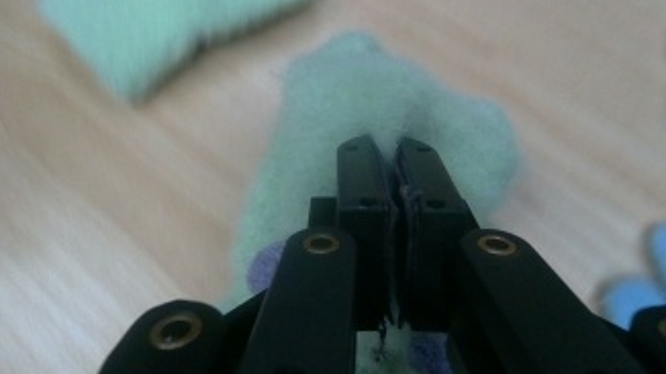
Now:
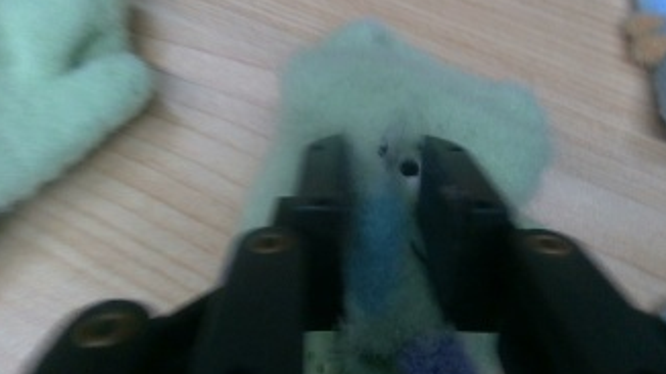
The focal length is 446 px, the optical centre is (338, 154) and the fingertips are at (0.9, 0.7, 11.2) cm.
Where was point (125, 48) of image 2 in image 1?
out of view
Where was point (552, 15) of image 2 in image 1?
[619, 8]
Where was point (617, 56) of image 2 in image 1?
[664, 48]
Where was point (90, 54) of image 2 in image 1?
out of view
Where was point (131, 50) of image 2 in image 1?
out of view
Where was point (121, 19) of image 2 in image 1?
out of view
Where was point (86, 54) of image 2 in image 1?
out of view
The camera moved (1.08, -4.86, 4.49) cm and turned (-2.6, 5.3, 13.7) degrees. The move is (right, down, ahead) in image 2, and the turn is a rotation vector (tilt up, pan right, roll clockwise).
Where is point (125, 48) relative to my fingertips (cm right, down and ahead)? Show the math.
Match in image 1: out of view, so can't triangulate
Depth ≈ 12.5 cm
Right of the camera = (x - centre x) * depth / focal length = (125 - 338) * 12.5 / 446 = -6.0 cm
Down from the camera = (y - centre y) * depth / focal length = (48 - 154) * 12.5 / 446 = -3.0 cm
From the fingertips = (right, down, depth) - fingertips = (-6.0, -3.0, 12.5) - (0.9, 0.7, 11.2) = (-6.9, -3.7, 1.3) cm
If I closed now, would that point be between the fingertips? no
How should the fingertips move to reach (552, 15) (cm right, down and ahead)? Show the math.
Match in image 1: (619, 8)
Lens distortion: small
With the camera's turn undone = (619, 8) rotated by (2.6, -5.3, -13.7) degrees = (527, -63)
Parallax in y = -63 - 15 = -78 px
Pixels from centre = -63 - 154 = -217 px
Depth = (focal length * move down - pixels from centre * move ahead) / parallax = (446 * (-4.86) - (-217) * 4.49) / (-78) = (-2167.56 - (-974.33)) / (-78) = -1193.23 / (-78) = 15.3 cm
Right of the camera = (x - centre x) * depth / focal length = (552 - 338) * 15.3 / 446 = 7.3 cm
Down from the camera = (y - centre y) * depth / focal length = (15 - 154) * 15.3 / 446 = -4.8 cm
From the fingertips = (right, down, depth) - fingertips = (7.3, -4.8, 15.3) - (0.9, 0.7, 11.2) = (6.4, -5.5, 4.1) cm
If I closed now, would that point be between the fingertips? no
